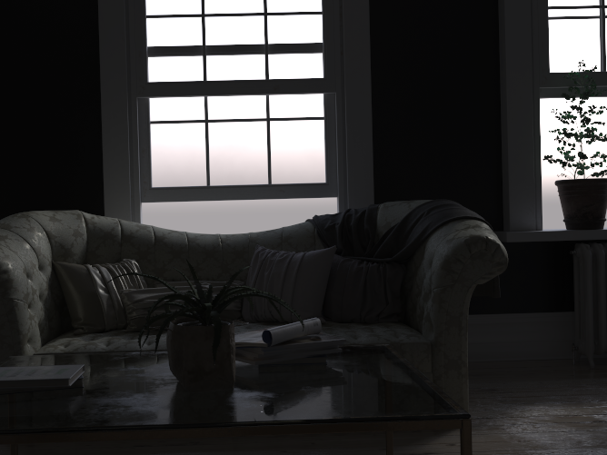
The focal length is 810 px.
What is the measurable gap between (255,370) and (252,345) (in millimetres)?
93

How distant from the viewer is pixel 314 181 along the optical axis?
5627 millimetres

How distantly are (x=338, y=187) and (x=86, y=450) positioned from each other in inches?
102

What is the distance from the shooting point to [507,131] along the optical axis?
562 centimetres

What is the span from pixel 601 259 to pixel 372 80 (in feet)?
6.39

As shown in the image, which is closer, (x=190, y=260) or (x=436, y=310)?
(x=436, y=310)

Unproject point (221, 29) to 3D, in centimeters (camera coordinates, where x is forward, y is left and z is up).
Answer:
(551, 57, 136)

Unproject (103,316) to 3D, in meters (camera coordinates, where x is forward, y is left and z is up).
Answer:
(4.39, 1.10, -0.49)

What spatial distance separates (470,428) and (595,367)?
12.4 feet

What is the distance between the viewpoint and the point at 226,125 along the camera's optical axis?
557 centimetres

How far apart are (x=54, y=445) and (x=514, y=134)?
11.9 ft

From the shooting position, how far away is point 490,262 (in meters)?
4.04

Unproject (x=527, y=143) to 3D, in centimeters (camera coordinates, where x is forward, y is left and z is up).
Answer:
(563, -154, 57)

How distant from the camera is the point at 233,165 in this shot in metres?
5.58

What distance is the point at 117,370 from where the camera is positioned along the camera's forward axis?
2.68 metres

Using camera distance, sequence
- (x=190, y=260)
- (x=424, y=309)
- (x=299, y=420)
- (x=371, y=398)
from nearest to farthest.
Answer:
(x=299, y=420) < (x=371, y=398) < (x=424, y=309) < (x=190, y=260)

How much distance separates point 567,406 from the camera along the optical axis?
4.41 m

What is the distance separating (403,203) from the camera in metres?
4.88

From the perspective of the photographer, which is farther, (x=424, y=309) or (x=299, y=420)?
(x=424, y=309)

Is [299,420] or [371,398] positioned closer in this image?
[299,420]

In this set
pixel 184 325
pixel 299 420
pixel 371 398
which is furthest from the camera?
pixel 184 325

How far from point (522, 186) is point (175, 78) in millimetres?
2493

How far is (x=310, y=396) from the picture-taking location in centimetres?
224
